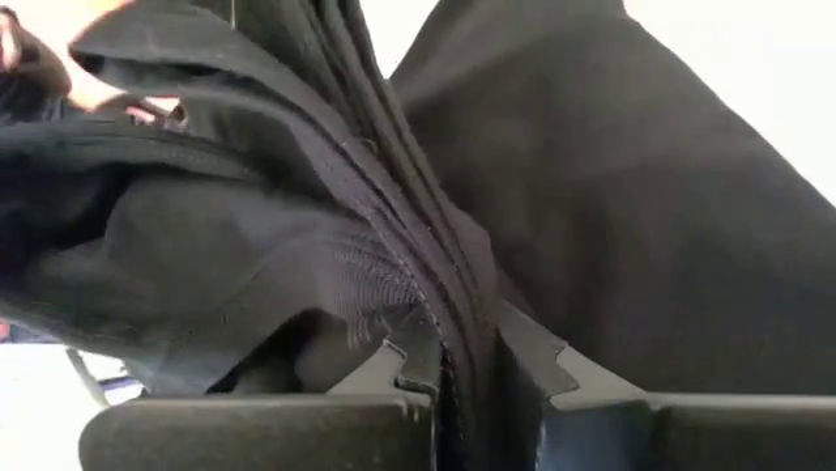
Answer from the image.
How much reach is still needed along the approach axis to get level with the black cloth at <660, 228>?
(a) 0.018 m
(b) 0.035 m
(b) 0.035 m
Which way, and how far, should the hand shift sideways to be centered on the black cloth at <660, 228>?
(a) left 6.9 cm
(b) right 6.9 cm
(b) right 6.9 cm
